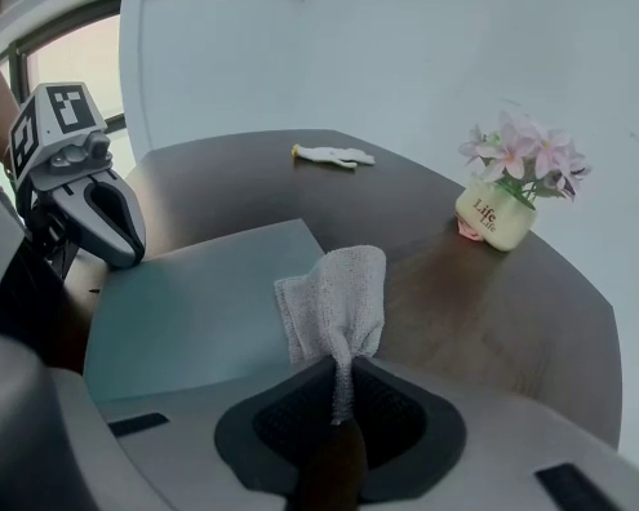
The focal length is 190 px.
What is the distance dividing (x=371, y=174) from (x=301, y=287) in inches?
14.08

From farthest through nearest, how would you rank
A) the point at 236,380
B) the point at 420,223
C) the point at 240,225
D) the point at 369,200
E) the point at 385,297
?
the point at 369,200 > the point at 420,223 > the point at 240,225 > the point at 385,297 > the point at 236,380

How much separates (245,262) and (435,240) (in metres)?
0.234

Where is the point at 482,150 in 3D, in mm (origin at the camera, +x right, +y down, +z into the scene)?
(196, -133, 175)

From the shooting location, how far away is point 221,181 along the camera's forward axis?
1.118 feet

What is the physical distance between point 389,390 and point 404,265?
0.153 metres

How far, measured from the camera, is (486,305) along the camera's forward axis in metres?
0.158

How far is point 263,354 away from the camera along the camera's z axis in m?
0.115

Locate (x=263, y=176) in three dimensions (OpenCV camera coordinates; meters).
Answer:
(-0.109, -0.153, 0.362)

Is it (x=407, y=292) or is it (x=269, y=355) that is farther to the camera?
(x=407, y=292)

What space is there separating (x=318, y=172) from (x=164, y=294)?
1.135ft

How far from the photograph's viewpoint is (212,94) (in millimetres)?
821

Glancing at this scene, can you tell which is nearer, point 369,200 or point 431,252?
point 431,252

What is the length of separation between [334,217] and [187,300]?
194 mm

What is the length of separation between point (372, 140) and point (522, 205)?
0.656 metres

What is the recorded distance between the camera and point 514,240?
0.695 feet

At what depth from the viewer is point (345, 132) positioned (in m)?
0.830

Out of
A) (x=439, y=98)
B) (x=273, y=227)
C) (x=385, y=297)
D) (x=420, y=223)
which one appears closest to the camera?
(x=385, y=297)

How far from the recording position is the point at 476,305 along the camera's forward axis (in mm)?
159

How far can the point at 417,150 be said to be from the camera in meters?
0.543

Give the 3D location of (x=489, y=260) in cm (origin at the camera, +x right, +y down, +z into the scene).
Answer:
(23.6, 0.5, 21.3)

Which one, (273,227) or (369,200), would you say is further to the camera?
(369,200)

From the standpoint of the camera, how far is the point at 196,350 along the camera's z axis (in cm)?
11.4
